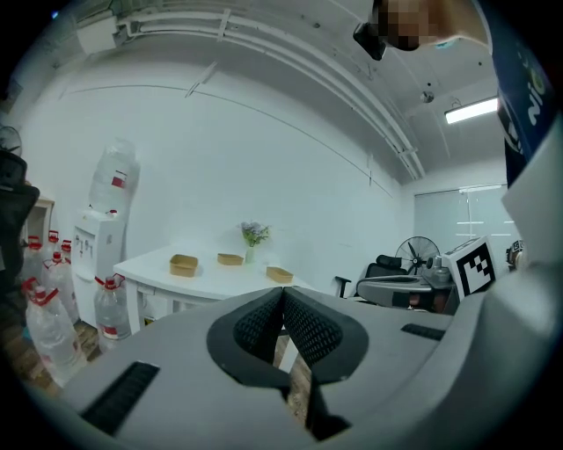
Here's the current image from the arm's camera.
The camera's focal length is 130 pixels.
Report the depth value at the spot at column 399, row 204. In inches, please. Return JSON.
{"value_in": 91}

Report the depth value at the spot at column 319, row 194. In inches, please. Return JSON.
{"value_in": 55}

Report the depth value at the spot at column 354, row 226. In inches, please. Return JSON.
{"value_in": 63}

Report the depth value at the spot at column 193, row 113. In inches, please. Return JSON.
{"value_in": 34}

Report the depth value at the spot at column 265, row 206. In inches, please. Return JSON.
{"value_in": 45}

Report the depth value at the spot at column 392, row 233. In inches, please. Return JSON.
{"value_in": 83}

